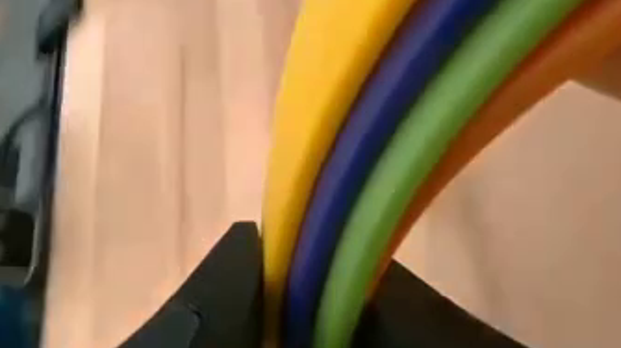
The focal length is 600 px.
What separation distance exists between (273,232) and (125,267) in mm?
217

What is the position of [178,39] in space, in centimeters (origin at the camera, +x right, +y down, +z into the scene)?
(-6.7, -6.8, 29.4)

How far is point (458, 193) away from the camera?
0.180m

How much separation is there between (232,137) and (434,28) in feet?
0.650

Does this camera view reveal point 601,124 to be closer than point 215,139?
Yes

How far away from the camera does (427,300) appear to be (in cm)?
7.7

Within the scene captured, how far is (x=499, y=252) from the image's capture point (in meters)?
0.169

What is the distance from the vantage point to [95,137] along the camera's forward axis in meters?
0.325

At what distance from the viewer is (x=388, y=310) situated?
7.4cm

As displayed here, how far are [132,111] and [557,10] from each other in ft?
0.917

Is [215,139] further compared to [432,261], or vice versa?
[215,139]

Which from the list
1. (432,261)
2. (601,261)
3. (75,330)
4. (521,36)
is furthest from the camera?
(75,330)

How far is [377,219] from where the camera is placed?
0.067 m

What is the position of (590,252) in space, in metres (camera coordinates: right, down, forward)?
(0.066, 0.019, 0.155)

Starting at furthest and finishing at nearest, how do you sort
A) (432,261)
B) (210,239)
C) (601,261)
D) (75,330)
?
(75,330), (210,239), (432,261), (601,261)

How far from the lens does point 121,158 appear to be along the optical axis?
0.302 m

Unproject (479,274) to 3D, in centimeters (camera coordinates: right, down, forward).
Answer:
(4.4, 2.7, 17.0)

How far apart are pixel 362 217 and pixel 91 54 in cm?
33.0

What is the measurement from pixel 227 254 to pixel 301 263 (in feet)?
0.064

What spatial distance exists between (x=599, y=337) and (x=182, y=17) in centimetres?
23.0

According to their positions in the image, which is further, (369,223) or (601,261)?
(601,261)

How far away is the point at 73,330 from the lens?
290mm

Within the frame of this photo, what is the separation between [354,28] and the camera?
6.2 cm
